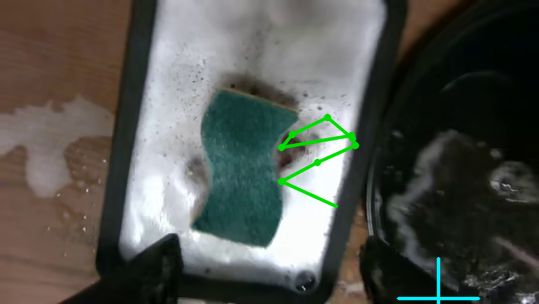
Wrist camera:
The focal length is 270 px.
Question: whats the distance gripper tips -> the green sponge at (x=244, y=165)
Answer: 12.2 centimetres

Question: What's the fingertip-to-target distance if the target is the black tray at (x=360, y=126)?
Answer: 17.2 centimetres

